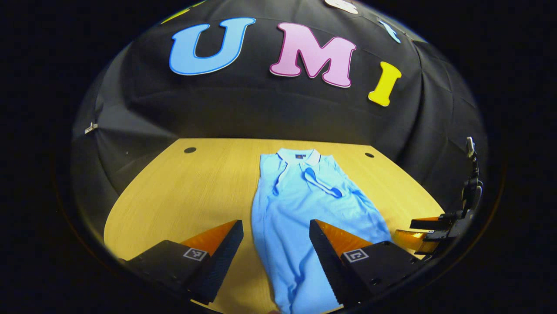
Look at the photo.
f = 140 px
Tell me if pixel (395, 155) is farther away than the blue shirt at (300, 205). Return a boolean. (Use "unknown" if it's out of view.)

true

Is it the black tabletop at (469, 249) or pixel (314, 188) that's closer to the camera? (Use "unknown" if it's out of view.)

unknown

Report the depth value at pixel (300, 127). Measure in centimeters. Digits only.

59.4

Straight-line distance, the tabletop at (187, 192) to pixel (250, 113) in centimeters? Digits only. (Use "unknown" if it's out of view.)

40.4

